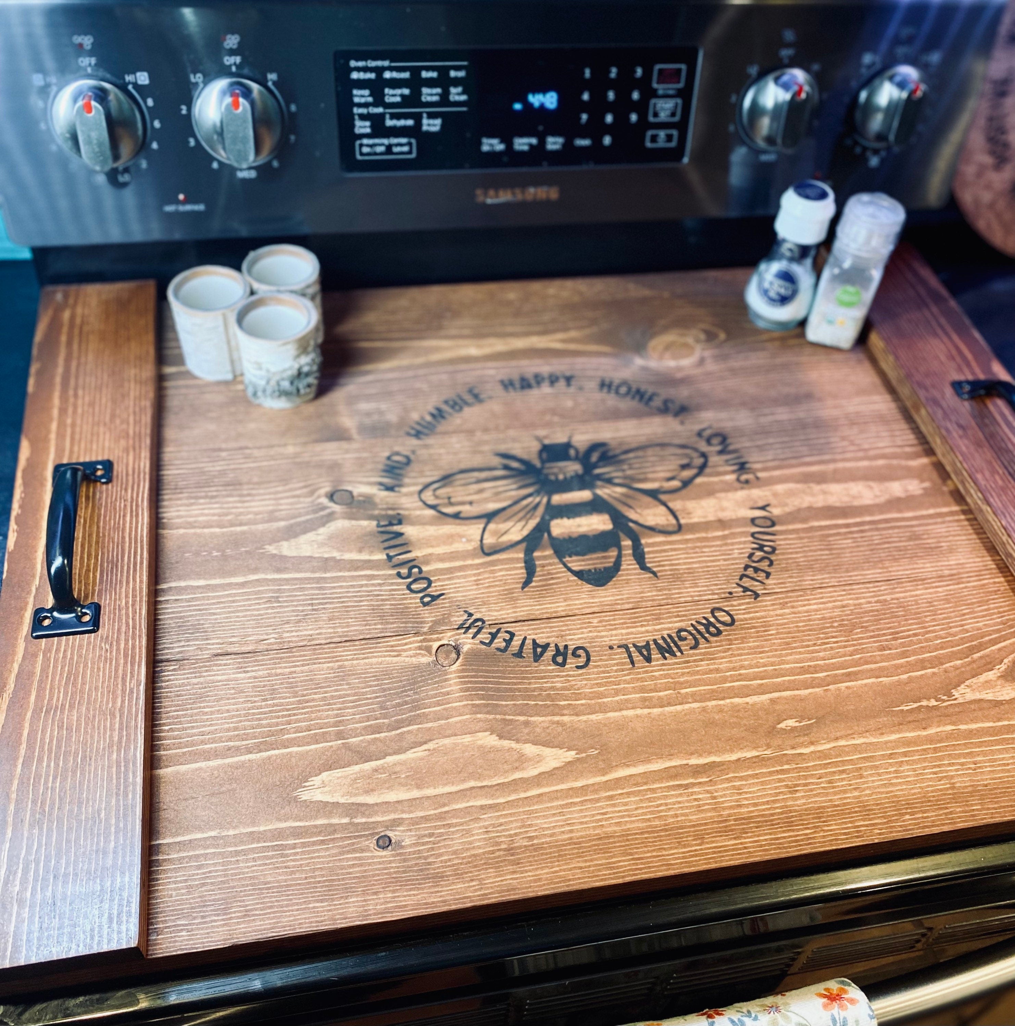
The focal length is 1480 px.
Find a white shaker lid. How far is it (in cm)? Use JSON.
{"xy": [870, 224], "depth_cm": 109.1}
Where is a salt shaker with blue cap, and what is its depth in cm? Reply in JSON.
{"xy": [791, 258], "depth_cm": 116.2}
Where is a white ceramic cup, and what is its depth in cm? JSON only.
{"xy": [208, 319], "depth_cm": 107.6}
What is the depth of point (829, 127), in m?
1.145
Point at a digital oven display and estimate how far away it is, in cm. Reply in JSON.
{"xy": [513, 108], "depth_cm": 109.9}
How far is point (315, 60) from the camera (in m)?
1.056
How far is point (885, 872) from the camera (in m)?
0.913
